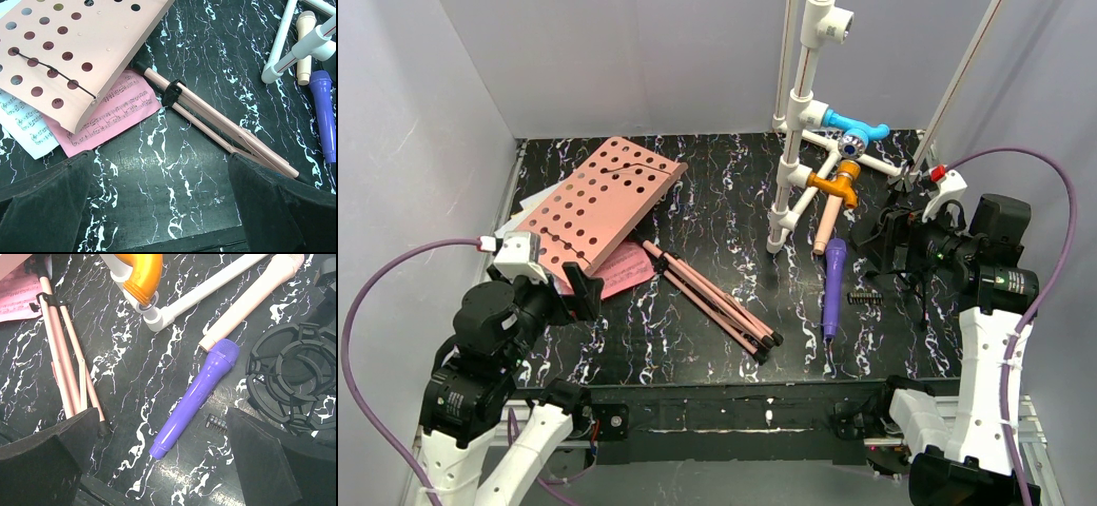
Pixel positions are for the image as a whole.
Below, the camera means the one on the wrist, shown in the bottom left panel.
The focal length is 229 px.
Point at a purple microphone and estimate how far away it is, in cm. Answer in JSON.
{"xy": [197, 393], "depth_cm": 37.7}
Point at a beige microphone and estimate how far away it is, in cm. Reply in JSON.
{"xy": [252, 301], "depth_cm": 39.6}
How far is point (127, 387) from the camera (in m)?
0.444
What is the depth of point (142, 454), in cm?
41.1
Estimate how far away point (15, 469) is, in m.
0.067
